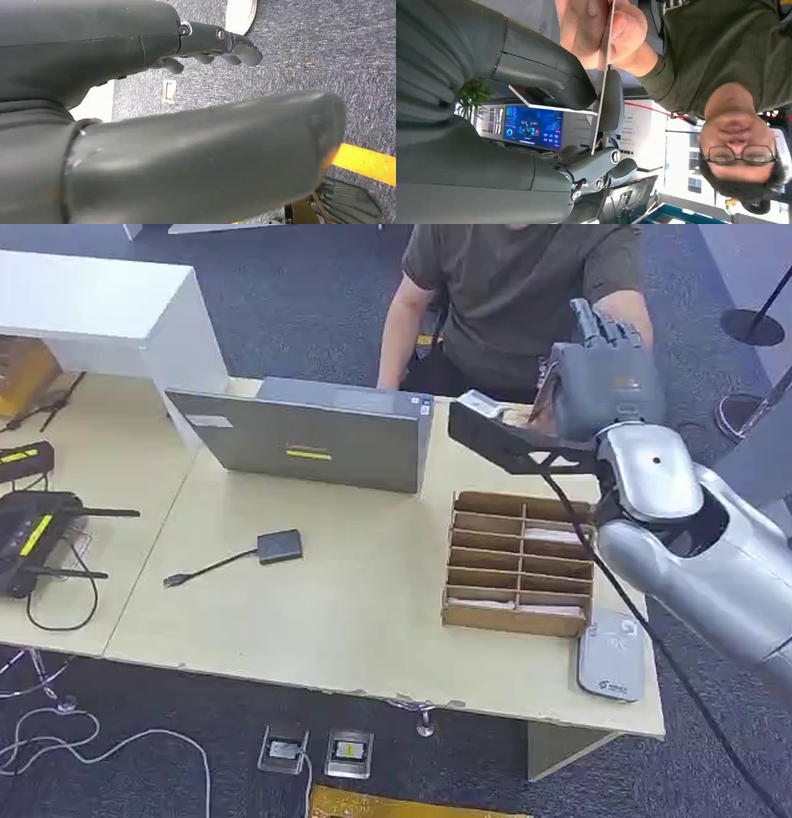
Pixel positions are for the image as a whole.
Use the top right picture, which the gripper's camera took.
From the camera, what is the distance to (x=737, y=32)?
0.629 m

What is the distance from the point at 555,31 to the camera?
123.8cm

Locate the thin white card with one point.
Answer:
[601,87]
